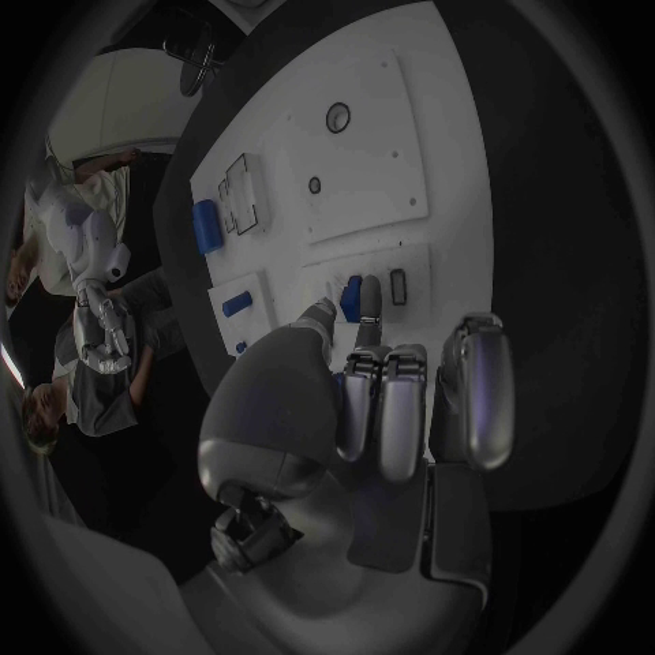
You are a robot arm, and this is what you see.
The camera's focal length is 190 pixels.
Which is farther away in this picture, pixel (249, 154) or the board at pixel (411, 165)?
Pixel (249, 154).
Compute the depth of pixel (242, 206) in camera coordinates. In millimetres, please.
Estimated at 176 millimetres.
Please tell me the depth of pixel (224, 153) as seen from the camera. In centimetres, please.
18.3 centimetres or so.
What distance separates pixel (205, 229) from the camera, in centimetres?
20.7 centimetres from the camera.
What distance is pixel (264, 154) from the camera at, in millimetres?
The camera is 161 millimetres from pixel (264, 154).
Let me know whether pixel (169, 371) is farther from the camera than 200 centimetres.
no
